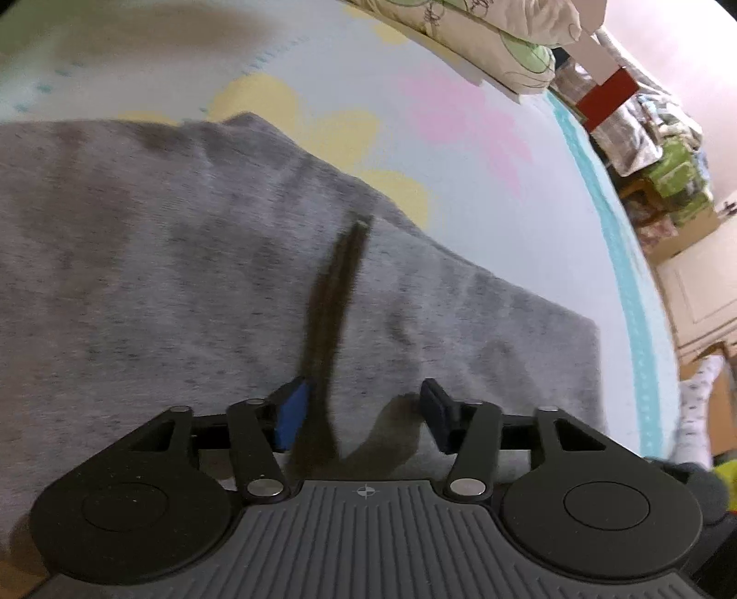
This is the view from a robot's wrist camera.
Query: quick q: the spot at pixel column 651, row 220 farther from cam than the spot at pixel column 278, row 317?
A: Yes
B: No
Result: A
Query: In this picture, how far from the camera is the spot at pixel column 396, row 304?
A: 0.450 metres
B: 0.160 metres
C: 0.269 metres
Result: B
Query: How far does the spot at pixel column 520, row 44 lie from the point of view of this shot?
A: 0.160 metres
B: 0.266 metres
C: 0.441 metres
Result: C
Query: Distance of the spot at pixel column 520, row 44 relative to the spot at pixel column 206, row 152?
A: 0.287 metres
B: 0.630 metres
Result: B
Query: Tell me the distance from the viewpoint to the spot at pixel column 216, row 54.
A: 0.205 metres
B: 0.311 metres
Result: A
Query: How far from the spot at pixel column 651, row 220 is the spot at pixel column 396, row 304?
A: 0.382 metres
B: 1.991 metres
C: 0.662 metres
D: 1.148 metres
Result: B
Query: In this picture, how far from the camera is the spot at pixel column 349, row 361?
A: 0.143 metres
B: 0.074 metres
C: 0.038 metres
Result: A
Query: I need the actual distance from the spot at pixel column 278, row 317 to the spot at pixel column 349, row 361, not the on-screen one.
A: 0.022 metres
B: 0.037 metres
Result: B
